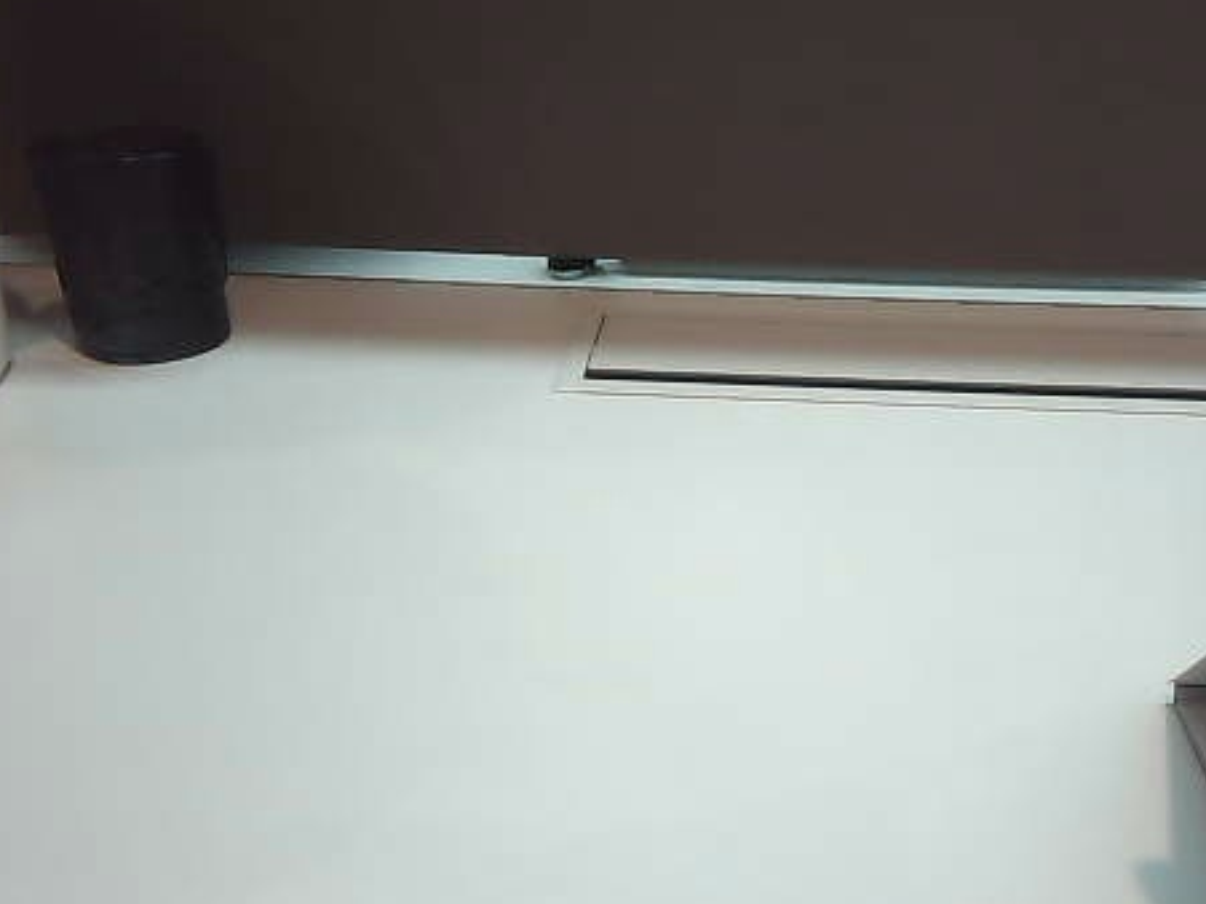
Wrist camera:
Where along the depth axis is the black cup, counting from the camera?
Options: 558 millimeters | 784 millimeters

558 millimeters

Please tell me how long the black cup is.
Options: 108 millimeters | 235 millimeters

108 millimeters

